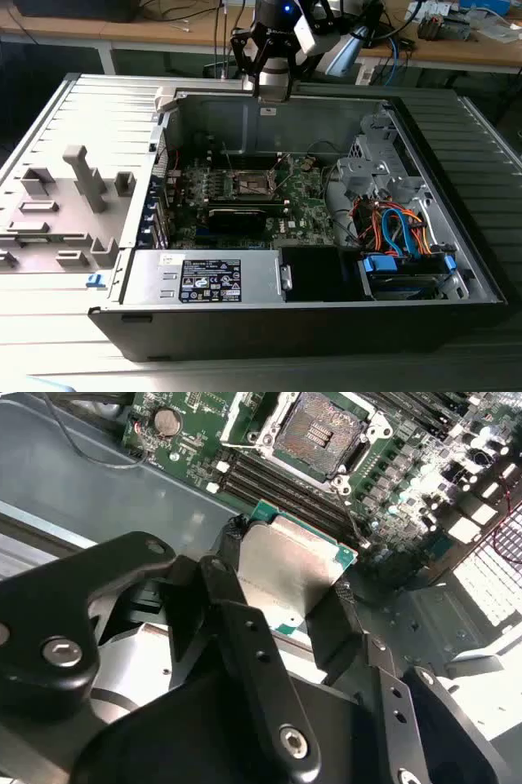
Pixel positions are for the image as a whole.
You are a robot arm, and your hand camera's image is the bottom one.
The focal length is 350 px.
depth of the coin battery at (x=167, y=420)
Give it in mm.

It's 279mm away.

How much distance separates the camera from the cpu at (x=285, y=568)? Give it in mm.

152mm from the camera.

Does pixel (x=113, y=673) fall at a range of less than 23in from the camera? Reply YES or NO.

YES

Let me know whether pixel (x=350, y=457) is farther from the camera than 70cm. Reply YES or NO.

NO

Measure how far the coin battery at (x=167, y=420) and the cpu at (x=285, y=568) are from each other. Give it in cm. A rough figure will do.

About 20cm apart.

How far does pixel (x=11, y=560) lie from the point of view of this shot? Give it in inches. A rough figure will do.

Roughly 15in from the viewpoint.

